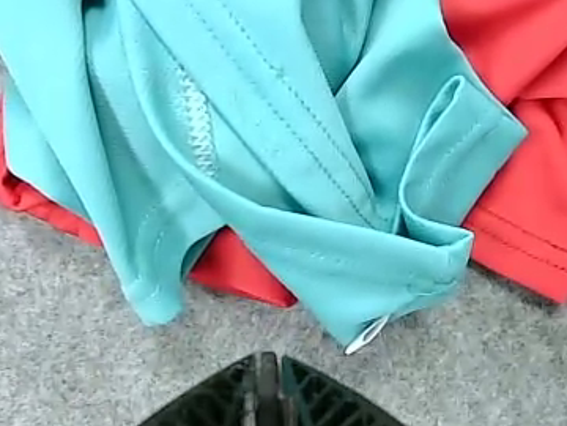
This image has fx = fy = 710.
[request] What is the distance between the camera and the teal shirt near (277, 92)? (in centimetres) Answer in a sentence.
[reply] Along the camera's viewing axis, the teal shirt near (277, 92) is 18.7cm out.
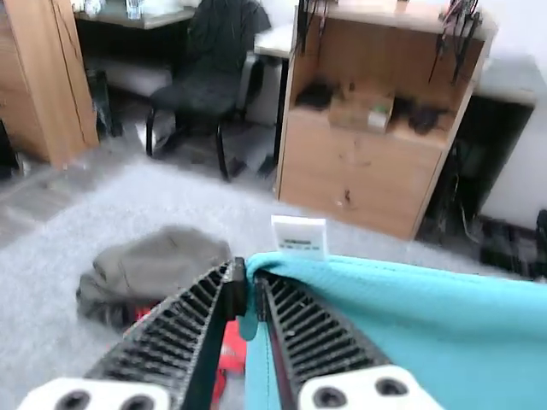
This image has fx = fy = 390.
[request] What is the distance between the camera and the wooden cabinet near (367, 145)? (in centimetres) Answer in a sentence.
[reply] Along the camera's viewing axis, the wooden cabinet near (367, 145) is 137.2cm out.
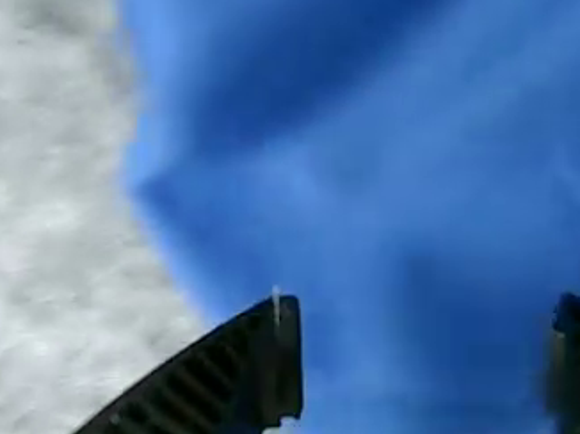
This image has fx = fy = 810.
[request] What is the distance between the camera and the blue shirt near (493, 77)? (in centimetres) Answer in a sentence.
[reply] Along the camera's viewing axis, the blue shirt near (493, 77) is 13.6cm out.
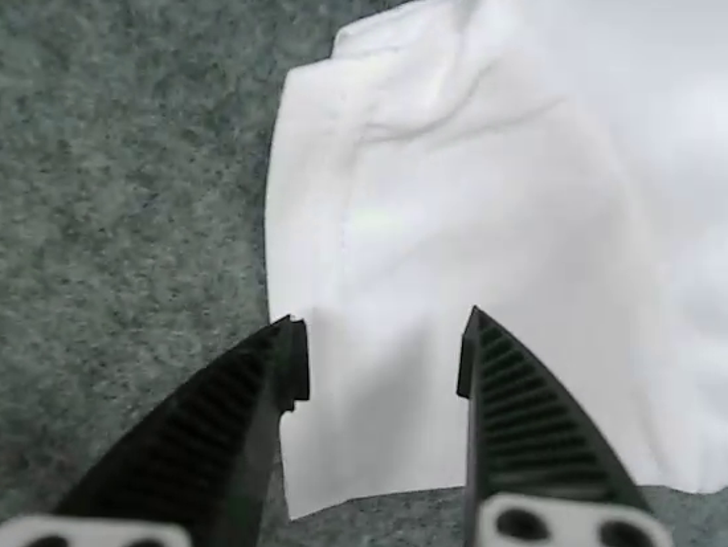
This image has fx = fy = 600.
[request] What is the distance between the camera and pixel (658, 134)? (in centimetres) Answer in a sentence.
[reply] Along the camera's viewing axis, pixel (658, 134) is 13.6cm out.
